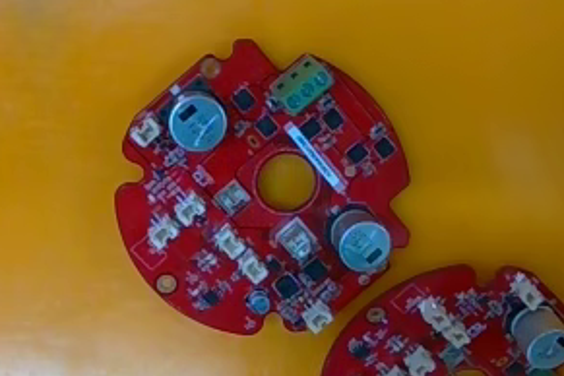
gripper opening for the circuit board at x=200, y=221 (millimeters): 91
